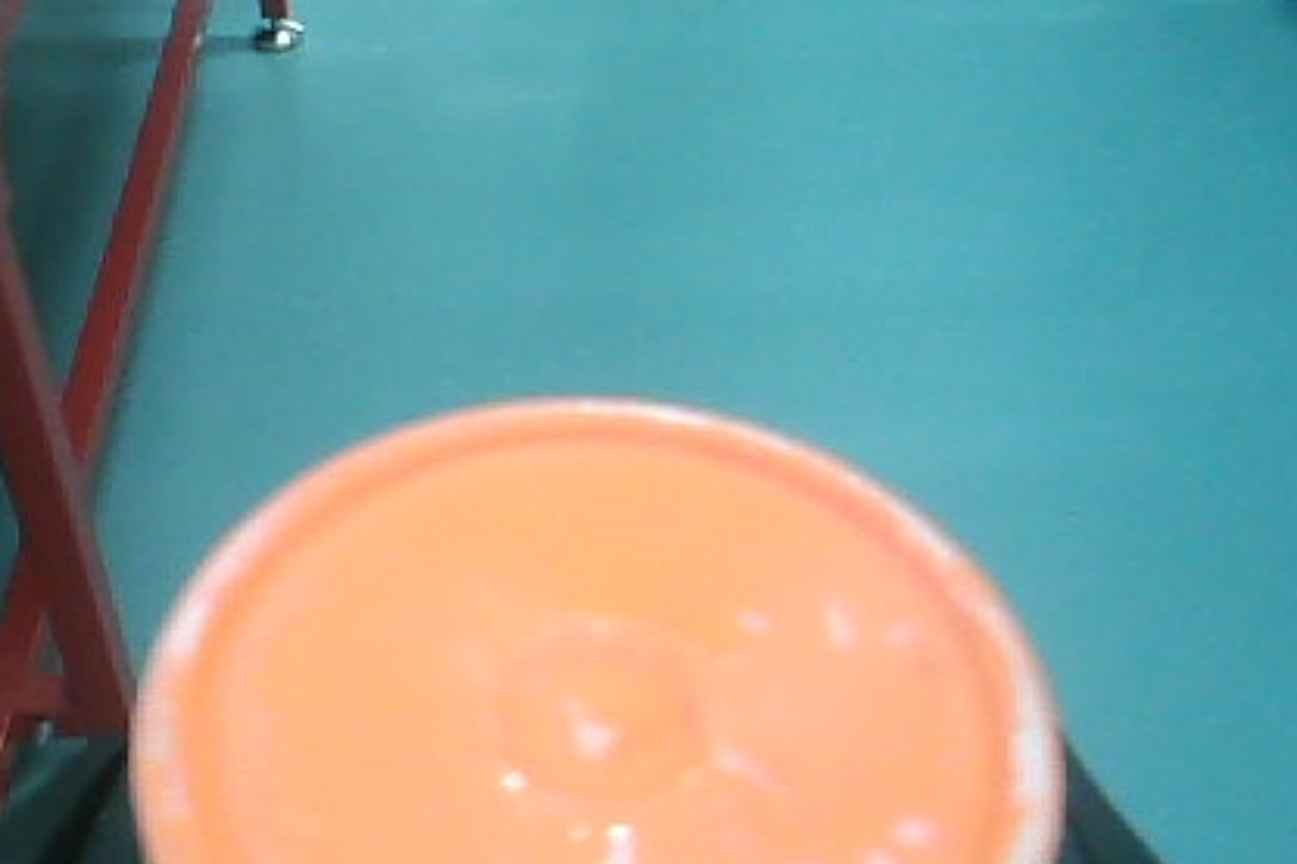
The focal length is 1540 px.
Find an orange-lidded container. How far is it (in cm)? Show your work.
Position in the image: (593, 759)
Endpoints: (135, 804), (1061, 804)
Span in pixels = 1061 - 135 = 926 px
True span ~ 5.0 cm
Depth = focal length * true span / span in pixels = 1540 * 5.0 / 926 = 8.3 cm
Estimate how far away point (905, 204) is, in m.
2.007
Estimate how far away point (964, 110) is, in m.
2.176
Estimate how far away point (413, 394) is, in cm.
172.6
